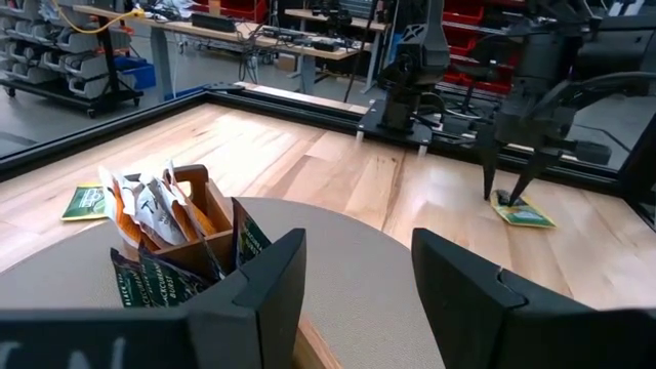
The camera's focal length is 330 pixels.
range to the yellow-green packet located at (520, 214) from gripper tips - 37.8 cm
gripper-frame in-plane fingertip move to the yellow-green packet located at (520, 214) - right 22.5 cm and down 11.7 cm
